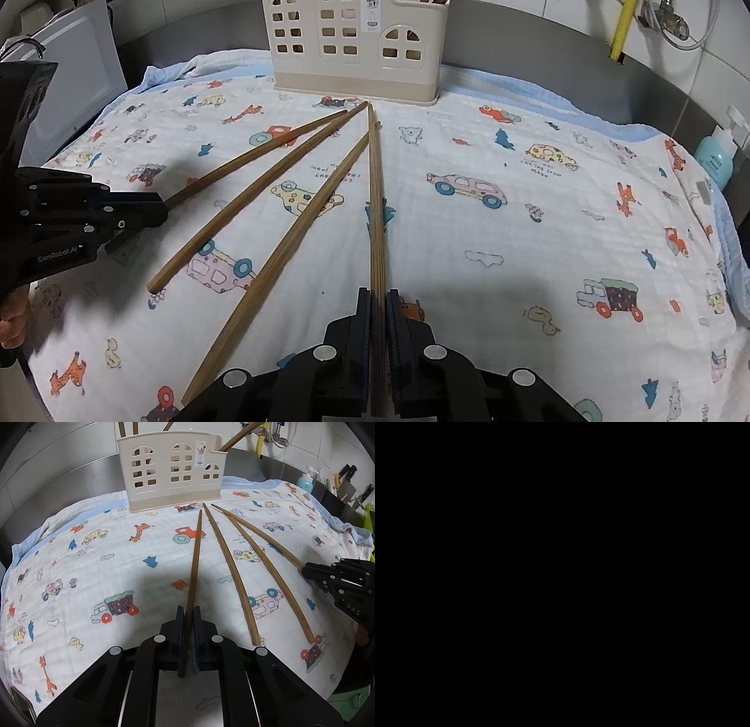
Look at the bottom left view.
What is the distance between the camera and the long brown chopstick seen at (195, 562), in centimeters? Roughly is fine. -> The depth is 16 centimeters.
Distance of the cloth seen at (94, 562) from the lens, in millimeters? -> Roughly 160 millimeters from the viewpoint.
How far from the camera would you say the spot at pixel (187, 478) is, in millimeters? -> 214 millimeters from the camera.
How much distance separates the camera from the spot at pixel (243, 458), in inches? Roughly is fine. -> Close to 13 inches.
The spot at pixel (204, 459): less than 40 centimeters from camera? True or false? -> true
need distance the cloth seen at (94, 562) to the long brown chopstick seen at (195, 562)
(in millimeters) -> Looks like 133 millimeters.
